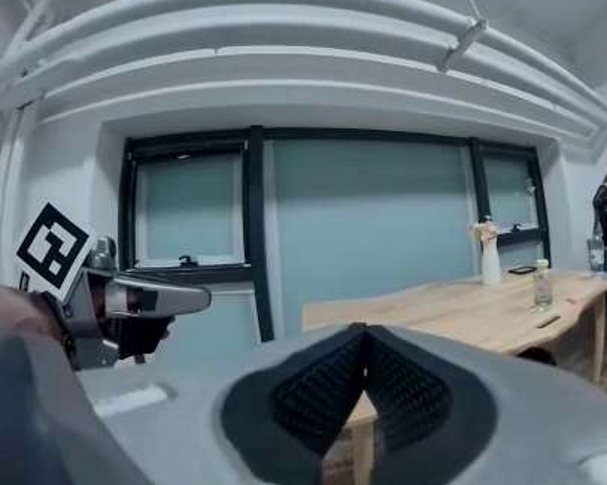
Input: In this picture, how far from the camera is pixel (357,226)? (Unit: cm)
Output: 155.1 cm
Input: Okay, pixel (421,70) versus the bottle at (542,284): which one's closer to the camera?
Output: the bottle at (542,284)
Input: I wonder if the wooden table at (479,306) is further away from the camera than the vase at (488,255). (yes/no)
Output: no
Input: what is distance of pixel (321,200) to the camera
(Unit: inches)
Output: 61.2 in
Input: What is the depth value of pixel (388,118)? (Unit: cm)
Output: 130.7 cm
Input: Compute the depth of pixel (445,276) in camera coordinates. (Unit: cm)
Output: 154.3 cm
